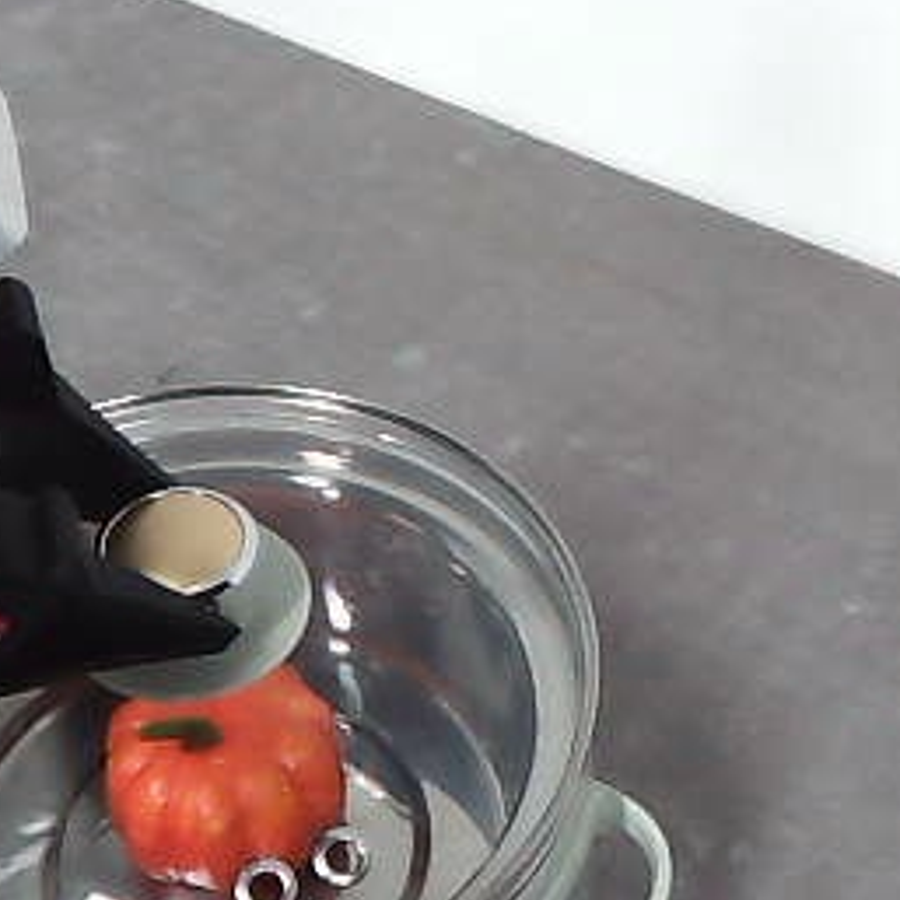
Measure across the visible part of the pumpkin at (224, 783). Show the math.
True span ≈ 7.7 cm
Edges: (109, 808), (342, 758)
Span in pixels = √((342 - 109)² + (808 - 758)²) = 238 px
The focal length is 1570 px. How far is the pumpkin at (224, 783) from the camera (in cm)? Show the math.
Depth = focal length × true span / span in pixels = 1570 × 7.7 / 238 = 50.8 cm
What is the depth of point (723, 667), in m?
0.675
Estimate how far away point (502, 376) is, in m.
0.789
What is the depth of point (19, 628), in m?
0.399
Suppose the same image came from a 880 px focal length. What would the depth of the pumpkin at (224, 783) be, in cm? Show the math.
Depth = focal length × true span / span in pixels = 880 × 7.7 / 238 = 28.5 cm
